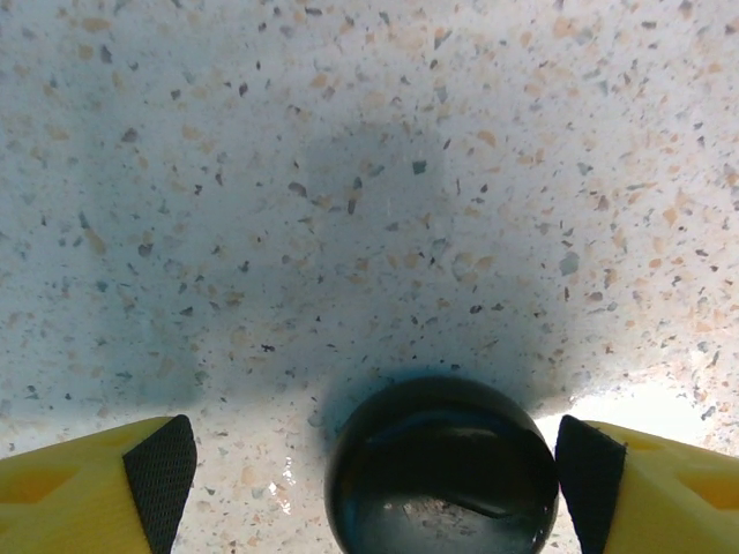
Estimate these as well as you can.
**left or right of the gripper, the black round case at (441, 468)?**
Right

